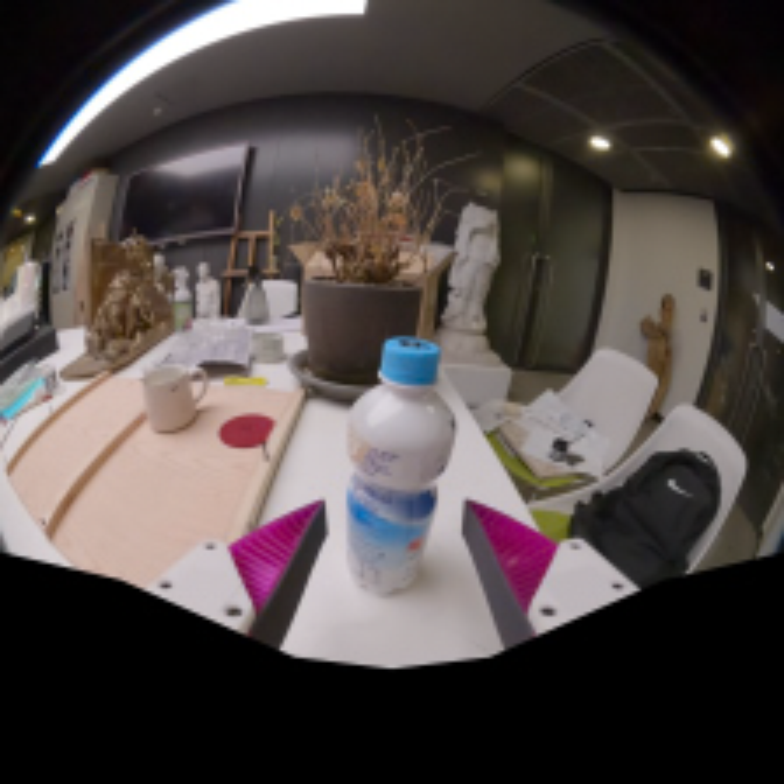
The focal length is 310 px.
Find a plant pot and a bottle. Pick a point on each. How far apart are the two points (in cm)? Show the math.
Plant pot: pixel (348, 323), depth ≈ 48.9 cm
Bottle: pixel (400, 432), depth ≈ 15.7 cm
Difference in the image plane ≈ 15.2 cm
Depth difference = 48.9 - 15.7 = 33.2 cm
Total distance = sqrt(difference in the image plane^2 + depth difference^2) = sqrt(15.2^2 + 33.2^2) = 36.5 cm
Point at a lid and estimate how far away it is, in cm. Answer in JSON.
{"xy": [407, 362], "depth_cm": 15.3}
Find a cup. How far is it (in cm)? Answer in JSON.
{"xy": [169, 400], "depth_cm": 35.7}
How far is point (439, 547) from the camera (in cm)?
27.3
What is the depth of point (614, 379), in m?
0.962
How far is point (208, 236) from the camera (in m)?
2.016
